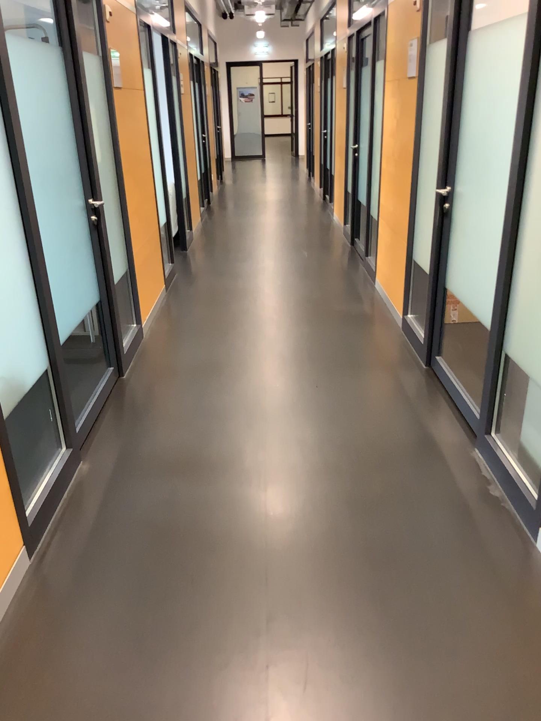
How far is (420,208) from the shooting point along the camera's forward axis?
371cm

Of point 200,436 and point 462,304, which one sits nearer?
point 200,436

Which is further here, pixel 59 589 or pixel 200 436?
pixel 200 436

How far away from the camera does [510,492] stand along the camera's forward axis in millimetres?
2316

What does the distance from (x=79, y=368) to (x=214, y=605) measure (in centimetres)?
176

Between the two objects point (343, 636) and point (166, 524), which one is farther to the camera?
point (166, 524)

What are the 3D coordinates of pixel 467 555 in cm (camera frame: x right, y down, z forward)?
(69, 70, 208)

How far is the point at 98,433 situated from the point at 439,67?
2750 mm

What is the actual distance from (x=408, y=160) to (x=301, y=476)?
87.0 inches

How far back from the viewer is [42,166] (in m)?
2.47

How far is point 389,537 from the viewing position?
218 cm

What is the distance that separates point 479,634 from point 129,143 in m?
3.39

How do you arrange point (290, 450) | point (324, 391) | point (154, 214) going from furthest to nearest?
point (154, 214), point (324, 391), point (290, 450)

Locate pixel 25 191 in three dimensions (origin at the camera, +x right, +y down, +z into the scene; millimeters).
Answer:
(-898, -593, 2201)

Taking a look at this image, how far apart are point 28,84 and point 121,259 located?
1477 millimetres

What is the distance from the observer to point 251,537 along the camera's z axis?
2.20m

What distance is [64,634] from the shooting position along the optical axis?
1.82 meters

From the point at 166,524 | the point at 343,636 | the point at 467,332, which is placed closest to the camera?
the point at 343,636

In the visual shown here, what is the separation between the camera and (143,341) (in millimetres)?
4090

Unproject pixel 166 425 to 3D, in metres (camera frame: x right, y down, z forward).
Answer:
(-0.52, 0.36, 3.00)

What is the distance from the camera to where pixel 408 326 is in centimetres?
402

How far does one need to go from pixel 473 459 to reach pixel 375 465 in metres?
0.43

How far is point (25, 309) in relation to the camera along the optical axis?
223 cm
